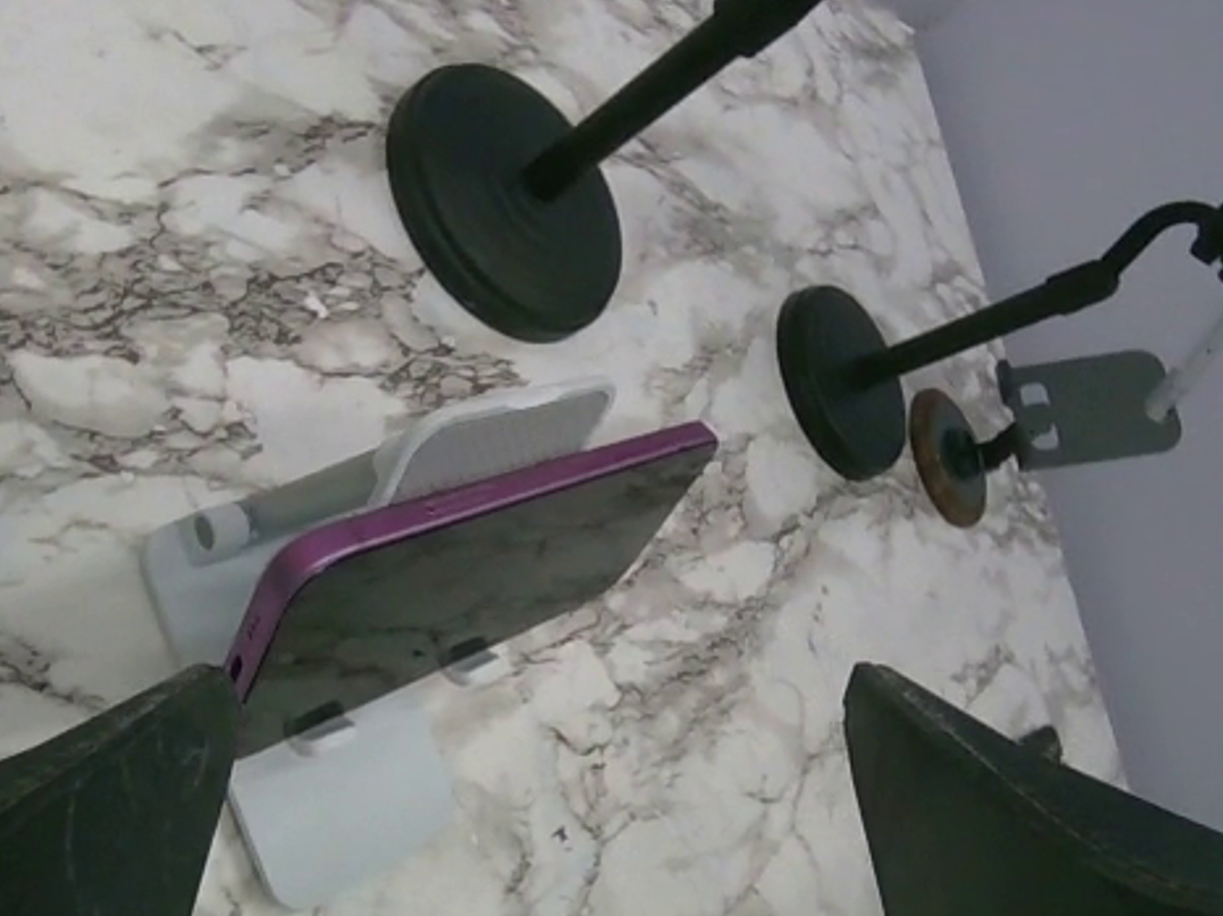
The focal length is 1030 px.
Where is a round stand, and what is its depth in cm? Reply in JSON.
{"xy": [534, 263], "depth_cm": 39.3}
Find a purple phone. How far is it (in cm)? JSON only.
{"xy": [394, 591], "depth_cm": 21.3}
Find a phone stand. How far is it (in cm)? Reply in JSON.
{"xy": [347, 796], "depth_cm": 29.0}
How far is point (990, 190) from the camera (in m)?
0.845
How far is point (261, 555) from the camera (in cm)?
28.6
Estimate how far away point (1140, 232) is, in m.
0.470
